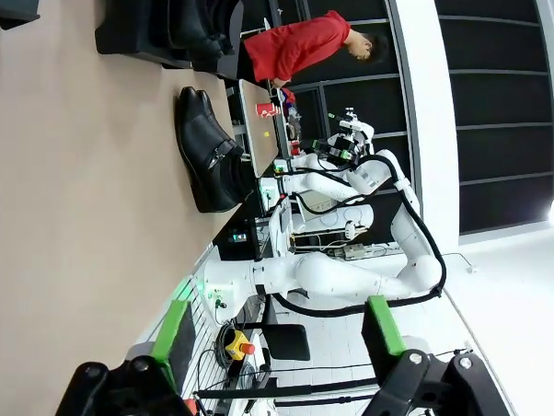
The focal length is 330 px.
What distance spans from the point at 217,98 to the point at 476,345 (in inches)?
125.17

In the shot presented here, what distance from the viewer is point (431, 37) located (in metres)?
3.749

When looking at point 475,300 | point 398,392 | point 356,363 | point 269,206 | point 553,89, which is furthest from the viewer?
point 553,89

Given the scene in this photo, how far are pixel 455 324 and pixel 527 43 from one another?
165.51 inches

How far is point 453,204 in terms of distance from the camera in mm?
4367

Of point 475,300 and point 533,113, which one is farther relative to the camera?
point 533,113

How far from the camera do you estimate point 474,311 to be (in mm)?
3160

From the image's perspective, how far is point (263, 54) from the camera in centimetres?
215.9

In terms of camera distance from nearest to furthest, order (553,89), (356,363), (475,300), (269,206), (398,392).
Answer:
(398,392), (269,206), (356,363), (475,300), (553,89)

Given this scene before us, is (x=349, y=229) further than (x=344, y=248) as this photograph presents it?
No

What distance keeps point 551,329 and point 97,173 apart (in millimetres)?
3975

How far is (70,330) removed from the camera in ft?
0.930

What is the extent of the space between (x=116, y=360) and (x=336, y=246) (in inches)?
175.64

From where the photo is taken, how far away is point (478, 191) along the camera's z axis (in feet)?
14.289

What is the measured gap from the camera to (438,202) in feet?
14.382

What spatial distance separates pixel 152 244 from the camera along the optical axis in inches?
19.28

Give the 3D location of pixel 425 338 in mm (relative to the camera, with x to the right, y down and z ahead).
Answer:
(1546, 1349, 3055)

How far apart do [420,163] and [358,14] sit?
226.4 centimetres

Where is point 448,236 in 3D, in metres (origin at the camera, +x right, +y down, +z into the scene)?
(2.542, 0.405, 4.493)

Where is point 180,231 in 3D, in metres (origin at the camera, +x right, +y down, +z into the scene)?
(-0.178, 0.043, 0.599)

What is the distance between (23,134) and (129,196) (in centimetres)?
20.2

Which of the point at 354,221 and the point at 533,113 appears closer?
the point at 354,221

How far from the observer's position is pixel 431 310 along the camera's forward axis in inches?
135.55
